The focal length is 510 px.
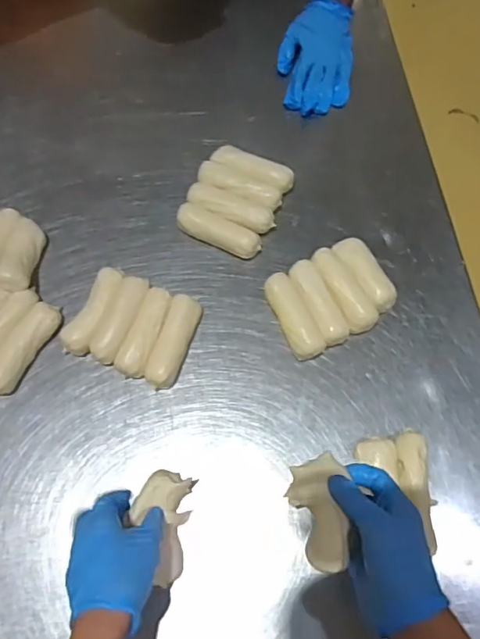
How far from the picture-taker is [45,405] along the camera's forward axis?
0.571 meters

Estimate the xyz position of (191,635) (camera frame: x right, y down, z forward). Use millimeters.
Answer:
(-48, 310, 498)

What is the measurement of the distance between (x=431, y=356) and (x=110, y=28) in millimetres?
696

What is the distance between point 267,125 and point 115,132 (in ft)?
0.918

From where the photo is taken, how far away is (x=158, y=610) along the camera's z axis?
1.615 feet

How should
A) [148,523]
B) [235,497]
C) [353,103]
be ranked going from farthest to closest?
[353,103]
[235,497]
[148,523]

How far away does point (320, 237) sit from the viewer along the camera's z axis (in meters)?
0.644

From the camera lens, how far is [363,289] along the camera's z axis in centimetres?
58.5

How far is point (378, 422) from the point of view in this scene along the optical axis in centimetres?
55.6

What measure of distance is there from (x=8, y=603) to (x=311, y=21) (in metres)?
0.820

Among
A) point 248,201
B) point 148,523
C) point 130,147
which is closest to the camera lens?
point 148,523

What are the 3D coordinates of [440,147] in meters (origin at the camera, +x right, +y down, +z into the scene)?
(0.821, -0.706, 2.081)

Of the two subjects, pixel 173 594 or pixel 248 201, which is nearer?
pixel 173 594

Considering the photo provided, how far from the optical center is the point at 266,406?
22.54 inches

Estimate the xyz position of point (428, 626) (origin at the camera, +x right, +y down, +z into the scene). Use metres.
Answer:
(0.135, 0.220, 0.364)

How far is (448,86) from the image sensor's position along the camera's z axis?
206.5 cm

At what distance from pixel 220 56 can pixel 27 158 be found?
35.9 cm

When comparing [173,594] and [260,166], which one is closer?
[173,594]

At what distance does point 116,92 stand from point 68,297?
418 mm

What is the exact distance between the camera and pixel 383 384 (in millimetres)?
572

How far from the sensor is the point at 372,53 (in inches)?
29.03

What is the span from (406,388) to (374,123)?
384 mm
